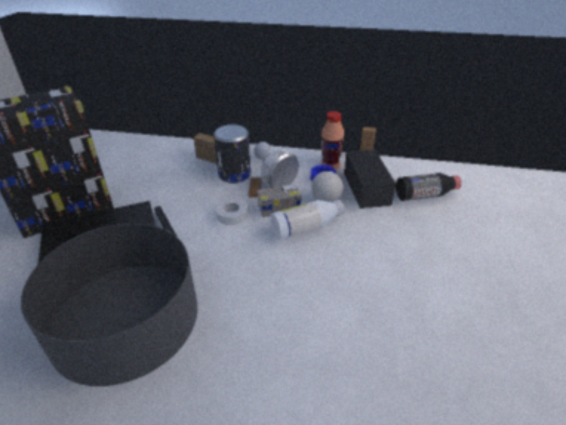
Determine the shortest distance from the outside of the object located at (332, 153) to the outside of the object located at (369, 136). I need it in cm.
5.3
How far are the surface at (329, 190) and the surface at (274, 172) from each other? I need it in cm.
12.0
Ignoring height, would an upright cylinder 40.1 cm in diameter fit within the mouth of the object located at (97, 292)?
No
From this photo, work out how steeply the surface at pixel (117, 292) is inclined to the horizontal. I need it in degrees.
0
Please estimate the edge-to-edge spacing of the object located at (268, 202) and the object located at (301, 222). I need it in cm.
2.4
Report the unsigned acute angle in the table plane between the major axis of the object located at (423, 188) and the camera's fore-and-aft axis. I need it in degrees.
80
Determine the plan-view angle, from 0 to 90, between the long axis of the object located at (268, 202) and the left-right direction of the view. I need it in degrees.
14
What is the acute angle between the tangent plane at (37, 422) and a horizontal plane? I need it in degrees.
0
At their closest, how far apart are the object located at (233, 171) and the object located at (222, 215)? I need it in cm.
7.7
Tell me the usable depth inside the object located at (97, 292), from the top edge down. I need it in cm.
9.3
